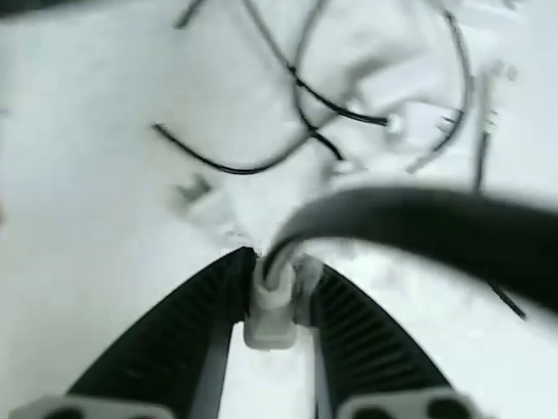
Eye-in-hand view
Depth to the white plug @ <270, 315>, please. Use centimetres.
12.2 cm
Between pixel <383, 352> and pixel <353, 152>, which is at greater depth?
Pixel <353, 152>
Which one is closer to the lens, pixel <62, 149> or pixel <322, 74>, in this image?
Pixel <62, 149>
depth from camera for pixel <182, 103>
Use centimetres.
26.0 cm
